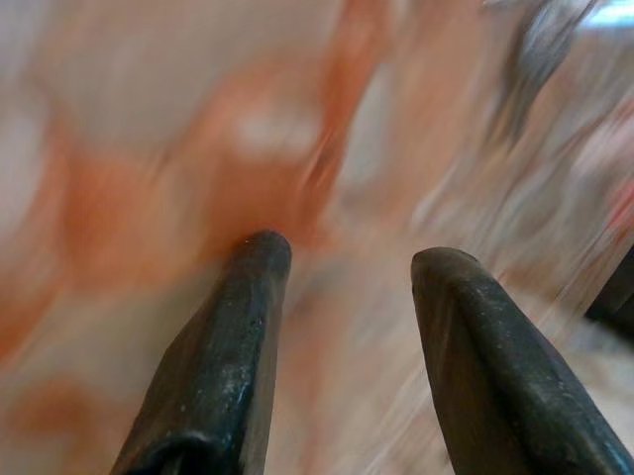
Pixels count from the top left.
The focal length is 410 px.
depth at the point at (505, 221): 22.7 centimeters
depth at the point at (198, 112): 8.7 centimeters
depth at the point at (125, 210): 8.6 centimeters
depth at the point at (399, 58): 11.8 centimeters
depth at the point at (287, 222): 11.9 centimeters
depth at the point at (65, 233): 8.1 centimeters
